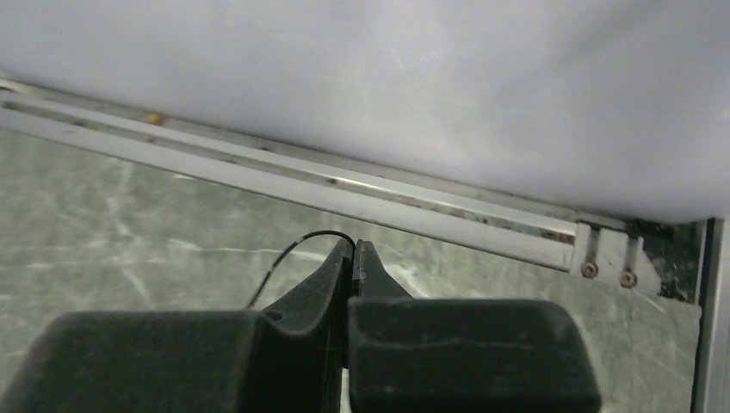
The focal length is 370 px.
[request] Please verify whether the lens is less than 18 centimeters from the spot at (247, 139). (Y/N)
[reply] N
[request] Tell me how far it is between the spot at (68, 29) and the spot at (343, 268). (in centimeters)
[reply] approx. 26.7 centimeters
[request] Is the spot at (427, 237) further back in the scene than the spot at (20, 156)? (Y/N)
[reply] N
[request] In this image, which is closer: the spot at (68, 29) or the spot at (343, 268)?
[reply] the spot at (343, 268)
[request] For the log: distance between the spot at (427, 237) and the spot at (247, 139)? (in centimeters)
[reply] approx. 19.2 centimeters
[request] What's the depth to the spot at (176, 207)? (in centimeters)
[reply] approx. 32.7 centimeters
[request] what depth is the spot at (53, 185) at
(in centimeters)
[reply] approx. 34.4 centimeters
